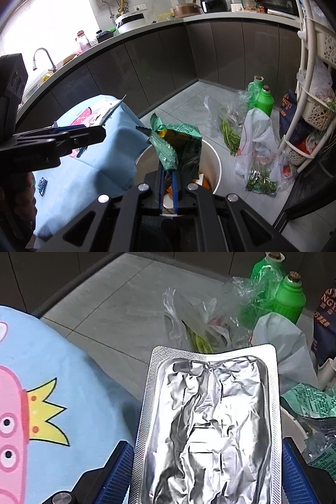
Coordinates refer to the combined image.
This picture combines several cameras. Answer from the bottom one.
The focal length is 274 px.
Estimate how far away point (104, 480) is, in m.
0.084
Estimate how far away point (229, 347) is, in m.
0.906
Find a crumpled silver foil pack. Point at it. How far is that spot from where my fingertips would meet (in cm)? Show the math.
Where the fingertips would meet: pixel (206, 450), depth ≈ 13.1 cm
Crumpled silver foil pack: pixel (208, 437), depth ≈ 11.5 cm
Forward = object depth − fingertip depth = 11.5 − 13.1 = -1.6 cm
Right of the fingertips ≈ 0.1 cm
Down from the fingertips ≈ -1.0 cm
Straight-line distance = √(forward² + right² + down²) = √((-1.6)² + 0.1² + (-1.0)²) = 1.9 cm
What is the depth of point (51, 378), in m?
0.201
